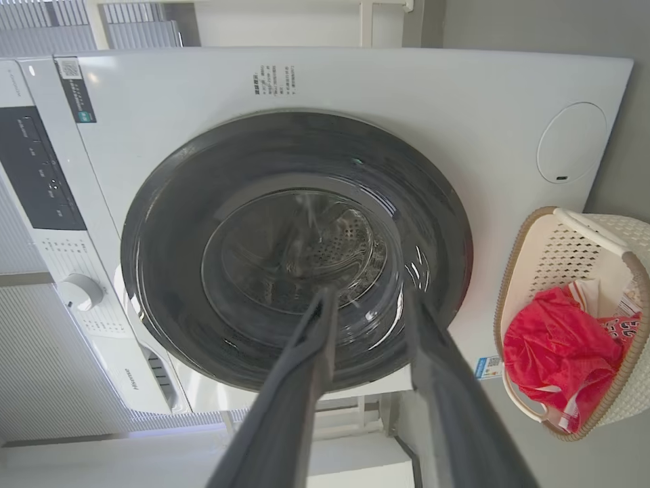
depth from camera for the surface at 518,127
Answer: 15 in
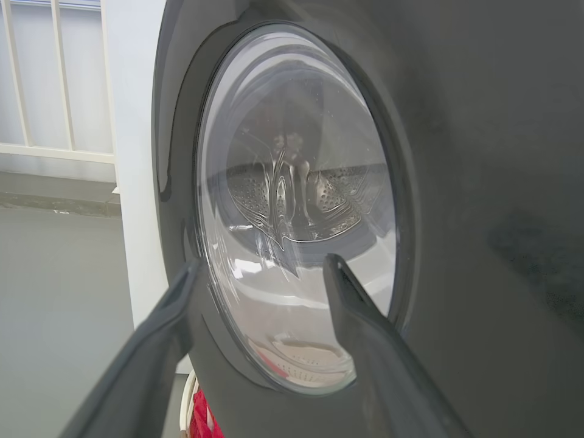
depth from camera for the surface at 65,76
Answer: 38 in
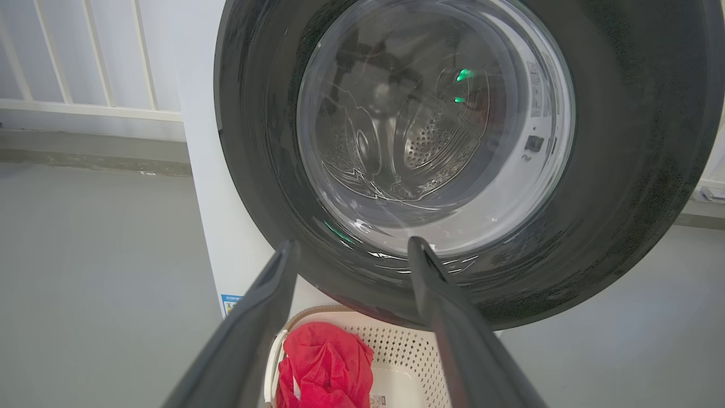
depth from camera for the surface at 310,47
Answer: 12 in
